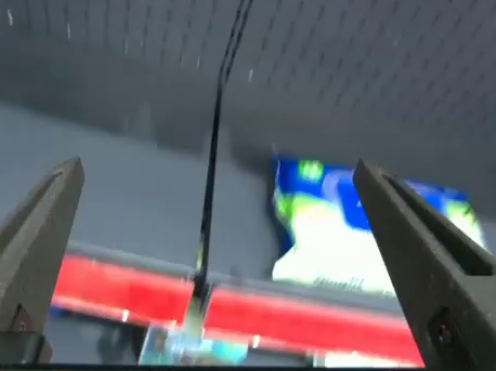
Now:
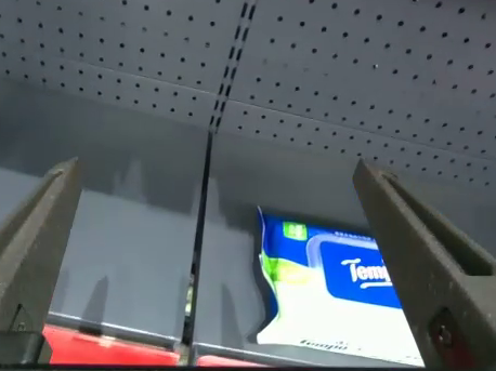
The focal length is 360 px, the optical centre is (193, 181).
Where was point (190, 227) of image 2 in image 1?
[201, 170]
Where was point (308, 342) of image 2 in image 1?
[322, 279]
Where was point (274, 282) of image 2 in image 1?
[290, 218]
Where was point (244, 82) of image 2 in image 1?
[256, 28]
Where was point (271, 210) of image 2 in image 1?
[283, 157]
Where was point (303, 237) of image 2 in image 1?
[319, 176]
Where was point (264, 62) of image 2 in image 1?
[278, 5]
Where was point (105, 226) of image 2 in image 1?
[114, 165]
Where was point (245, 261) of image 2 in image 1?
[257, 203]
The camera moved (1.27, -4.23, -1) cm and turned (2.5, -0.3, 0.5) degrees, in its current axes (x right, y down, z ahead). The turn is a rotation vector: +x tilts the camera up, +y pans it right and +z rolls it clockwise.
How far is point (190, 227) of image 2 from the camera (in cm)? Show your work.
In image 1: (201, 170)
Lens distortion: small
Corrected for the turn = (201, 170) rotated by (-2.5, 0.3, -0.5) degrees = (203, 186)
Shift in y = 186 − 227 = -41 px
Pixels from centre = 186 − 181 = 5 px
Depth = (focal length × move down − pixels from centre × move ahead) / shift = (360 × (-4.23) − 5 × (-1)) / (-41) = (-1522.8 − (-5)) / (-41) = -1517.8 / (-41) = 37.0 cm
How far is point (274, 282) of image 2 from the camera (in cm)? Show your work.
In image 1: (290, 218)
Lens distortion: small
Corrected for the turn = (290, 218) rotated by (-2.5, 0.3, -0.5) degrees = (293, 233)
Shift in y = 233 − 282 = -49 px
Pixels from centre = 233 − 181 = 52 px
Depth = (focal length × move down − pixels from centre × move ahead) / shift = (360 × (-4.23) − 52 × (-1)) / (-49) = (-1522.8 − (-52)) / (-49) = -1470.8 / (-49) = 30.0 cm
